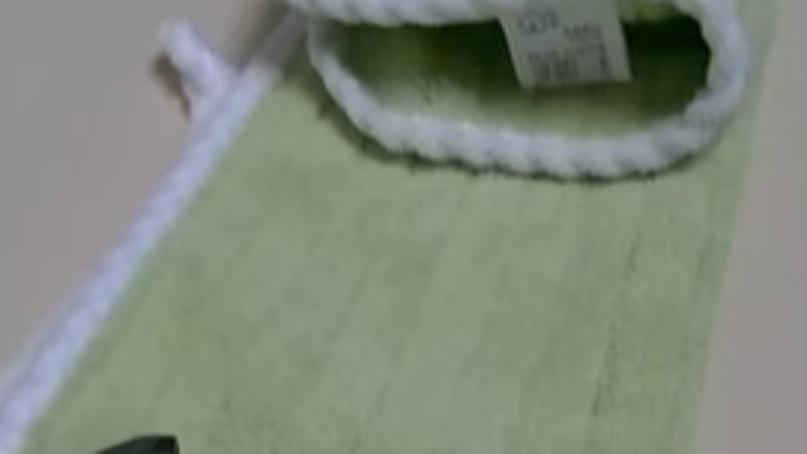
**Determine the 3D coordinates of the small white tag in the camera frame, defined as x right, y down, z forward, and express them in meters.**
(0.039, -0.074, 0.274)

